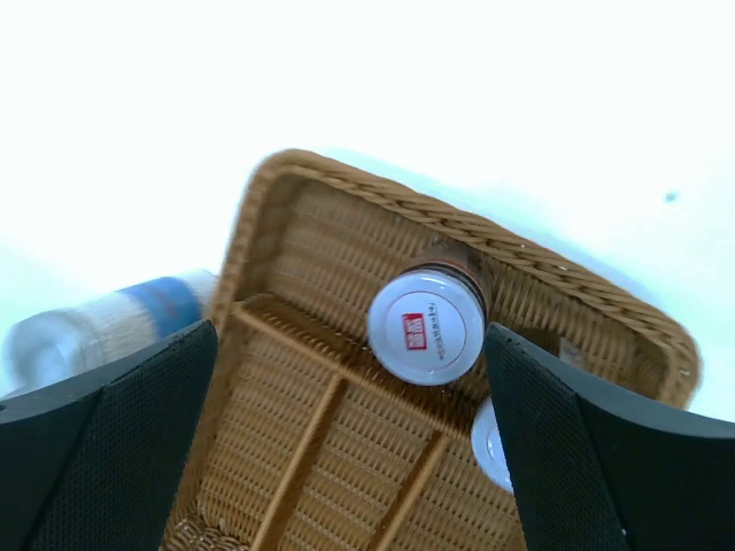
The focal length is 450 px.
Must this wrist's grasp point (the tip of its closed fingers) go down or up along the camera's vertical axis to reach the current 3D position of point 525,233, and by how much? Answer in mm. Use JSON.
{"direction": "up", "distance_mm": 50}

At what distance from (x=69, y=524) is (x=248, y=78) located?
0.332 m

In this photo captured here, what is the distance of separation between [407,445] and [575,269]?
0.203m

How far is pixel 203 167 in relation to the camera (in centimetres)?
37.0

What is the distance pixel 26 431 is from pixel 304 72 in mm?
314

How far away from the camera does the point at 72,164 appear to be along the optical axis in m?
0.410

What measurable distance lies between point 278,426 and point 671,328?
1.019 ft

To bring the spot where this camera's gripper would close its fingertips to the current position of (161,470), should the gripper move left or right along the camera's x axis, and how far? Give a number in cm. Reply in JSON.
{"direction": "left", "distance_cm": 4.6}

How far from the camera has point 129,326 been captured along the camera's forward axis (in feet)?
0.961

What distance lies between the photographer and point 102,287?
433 mm

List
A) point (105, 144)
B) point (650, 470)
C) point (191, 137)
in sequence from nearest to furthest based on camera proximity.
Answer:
point (650, 470), point (191, 137), point (105, 144)

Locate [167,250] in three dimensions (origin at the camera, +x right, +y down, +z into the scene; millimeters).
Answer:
(-179, -28, 400)

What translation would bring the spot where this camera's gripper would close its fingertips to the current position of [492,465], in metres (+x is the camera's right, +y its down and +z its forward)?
(0.074, 0.084, 0.095)

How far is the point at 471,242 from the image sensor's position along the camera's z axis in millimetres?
265

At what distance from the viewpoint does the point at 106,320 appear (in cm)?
28.1

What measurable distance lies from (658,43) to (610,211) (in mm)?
101

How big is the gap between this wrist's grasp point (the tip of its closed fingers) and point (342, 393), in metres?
0.223

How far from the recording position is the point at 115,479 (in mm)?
93

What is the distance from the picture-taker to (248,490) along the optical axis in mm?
430

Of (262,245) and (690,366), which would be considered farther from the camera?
(262,245)

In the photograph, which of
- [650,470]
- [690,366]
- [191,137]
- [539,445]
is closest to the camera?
[650,470]

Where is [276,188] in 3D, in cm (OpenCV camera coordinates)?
(-6.1, -6.2, 30.0)

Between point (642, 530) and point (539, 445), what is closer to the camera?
point (642, 530)

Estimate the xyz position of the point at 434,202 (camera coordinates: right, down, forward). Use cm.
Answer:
(3.9, -4.7, 26.3)

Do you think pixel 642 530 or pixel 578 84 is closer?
pixel 642 530

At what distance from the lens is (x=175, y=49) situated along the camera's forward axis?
0.354 m

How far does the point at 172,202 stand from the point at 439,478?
322 millimetres
